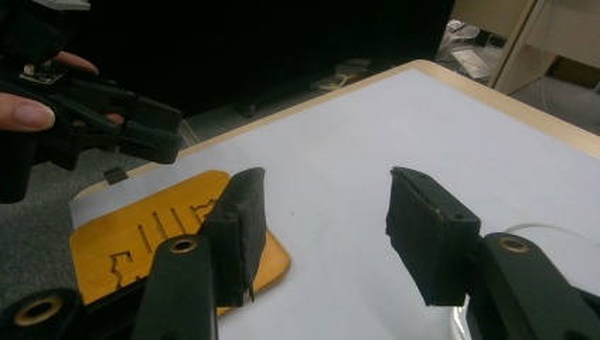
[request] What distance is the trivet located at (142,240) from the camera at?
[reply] 0.261 metres
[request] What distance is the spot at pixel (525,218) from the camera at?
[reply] 0.289 metres
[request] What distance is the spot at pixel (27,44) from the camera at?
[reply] 0.200 metres
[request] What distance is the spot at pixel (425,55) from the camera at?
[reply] 1.377 metres
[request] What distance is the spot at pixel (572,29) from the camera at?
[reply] 1.261 metres
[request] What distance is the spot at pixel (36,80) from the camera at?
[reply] 0.207 metres
